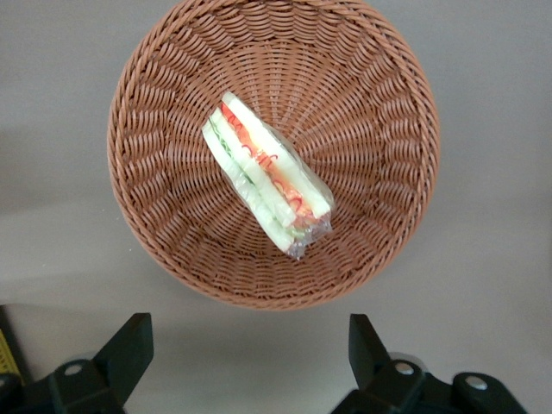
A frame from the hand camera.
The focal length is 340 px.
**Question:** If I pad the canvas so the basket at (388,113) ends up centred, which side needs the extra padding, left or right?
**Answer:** right

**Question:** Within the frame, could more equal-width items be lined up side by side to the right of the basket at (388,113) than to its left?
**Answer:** no

